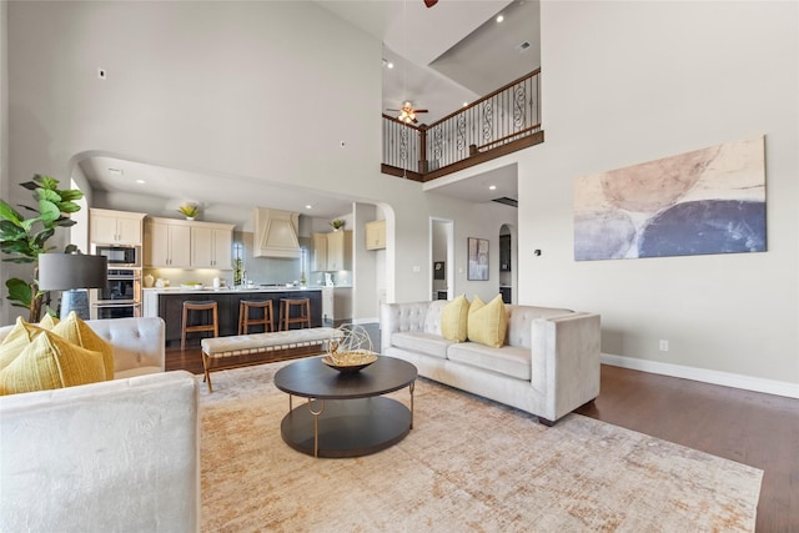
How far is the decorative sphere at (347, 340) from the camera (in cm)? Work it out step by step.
Edge pixels: (328, 345), (373, 345)
True span ~ 34.4 cm
Span in pixels = 373 - 328 = 45 px
Focal length ~ 330 px
Depth = focal length * true span / span in pixels = 330 * 34.4 / 45 = 252.3 cm
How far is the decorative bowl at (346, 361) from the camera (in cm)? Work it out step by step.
Edge pixels: (322, 361), (378, 357)
True span ~ 40.3 cm
Span in pixels = sqrt((378 - 322)**2 + (361 - 357)**2) = 56 px
Depth = focal length * true span / span in pixels = 330 * 40.3 / 56 = 237.5 cm
